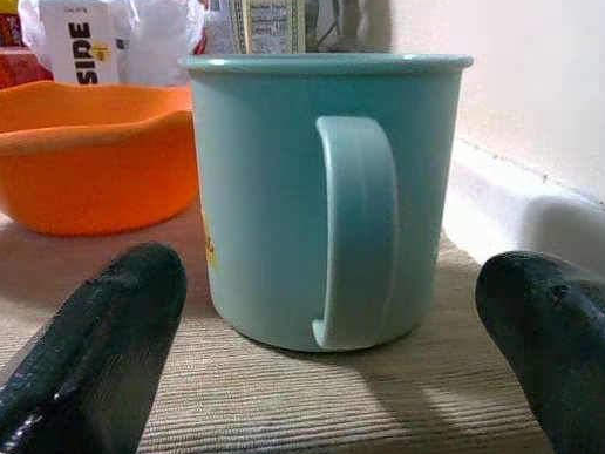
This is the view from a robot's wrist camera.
From the viewpoint of this photo, pixel (432, 395) is 11.2 cm away.
Relative to the camera, pixel (257, 97) sits at a depth of 10.6 cm.
Between pixel (442, 349) and pixel (399, 94), the one lying at greater depth is pixel (442, 349).
Pixel (249, 311) is at a depth of 12.9 cm.
